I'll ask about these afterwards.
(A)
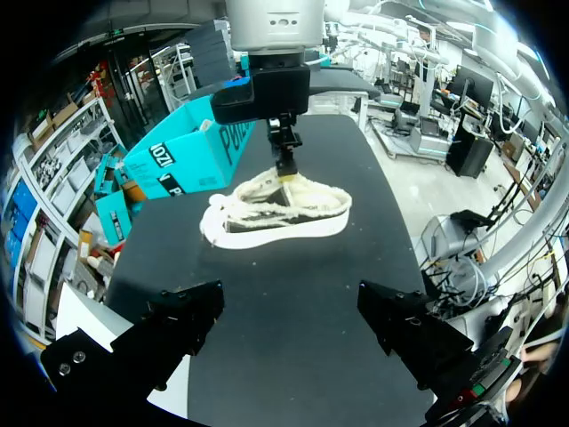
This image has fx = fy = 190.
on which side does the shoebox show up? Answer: Left.
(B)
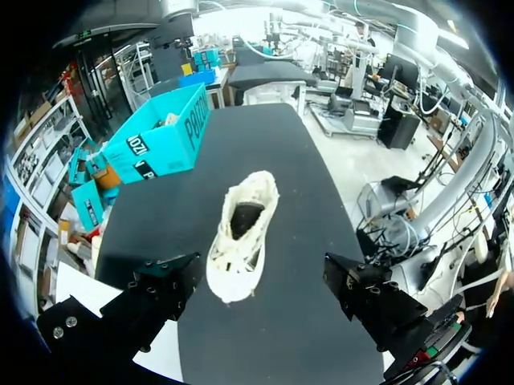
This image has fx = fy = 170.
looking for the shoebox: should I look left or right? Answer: Left.
